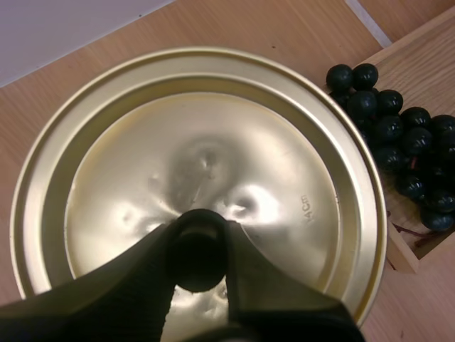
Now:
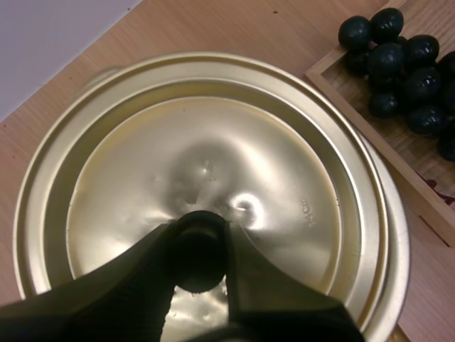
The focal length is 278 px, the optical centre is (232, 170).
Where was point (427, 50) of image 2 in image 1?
[394, 102]
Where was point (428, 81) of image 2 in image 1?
[393, 127]
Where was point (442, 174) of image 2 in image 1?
[395, 207]
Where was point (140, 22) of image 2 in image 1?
[149, 29]
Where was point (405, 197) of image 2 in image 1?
hidden
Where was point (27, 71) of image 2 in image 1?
[24, 52]
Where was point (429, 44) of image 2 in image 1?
[396, 98]
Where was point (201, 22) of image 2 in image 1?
[206, 41]
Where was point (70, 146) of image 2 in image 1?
[77, 130]
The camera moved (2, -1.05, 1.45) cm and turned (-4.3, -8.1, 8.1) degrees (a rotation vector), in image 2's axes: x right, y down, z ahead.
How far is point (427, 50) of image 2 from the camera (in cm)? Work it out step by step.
Match in image 1: (394, 102)
Lens distortion: small
Corrected for the turn = (394, 102) rotated by (4.3, 8.1, -8.1) degrees = (442, 43)
Shift in x = 442 − 427 = 15 px
Pixels from centre = 442 − 232 = 210 px
Depth = (focal length × move right − pixels from centre × move ahead) ÷ shift = (278 × 2 − 210 × 1.45) ÷ 15 = (556 − 304.5) ÷ 15 = 251.5 ÷ 15 = 16.8 cm
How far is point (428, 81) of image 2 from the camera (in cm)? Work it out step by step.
Match in image 1: (393, 127)
Lens distortion: small
Corrected for the turn = (393, 127) rotated by (4.3, 8.1, -8.1) degrees = (444, 72)
Shift in x = 444 − 428 = 16 px
Pixels from centre = 444 − 232 = 212 px
Depth = (focal length × move right − pixels from centre × move ahead) ÷ shift = (278 × 2 − 212 × 1.45) ÷ 16 = (556 − 307.4) ÷ 16 = 248.6 ÷ 16 = 15.5 cm
